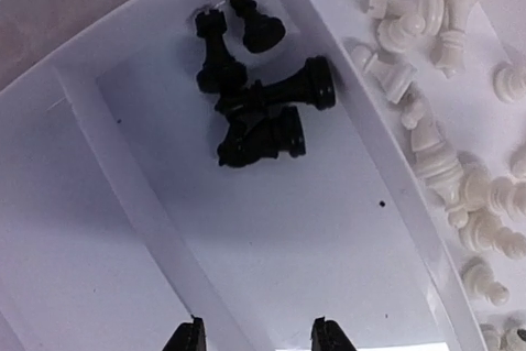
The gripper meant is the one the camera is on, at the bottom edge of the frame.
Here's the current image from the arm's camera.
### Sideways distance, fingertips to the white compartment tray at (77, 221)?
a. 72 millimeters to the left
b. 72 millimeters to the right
a

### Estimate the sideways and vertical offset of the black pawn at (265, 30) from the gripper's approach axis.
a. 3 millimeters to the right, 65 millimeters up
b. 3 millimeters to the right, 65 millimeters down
a

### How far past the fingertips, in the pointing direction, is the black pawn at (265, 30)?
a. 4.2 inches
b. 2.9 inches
b

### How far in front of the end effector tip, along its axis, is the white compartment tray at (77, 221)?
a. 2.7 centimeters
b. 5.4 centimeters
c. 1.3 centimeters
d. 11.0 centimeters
b

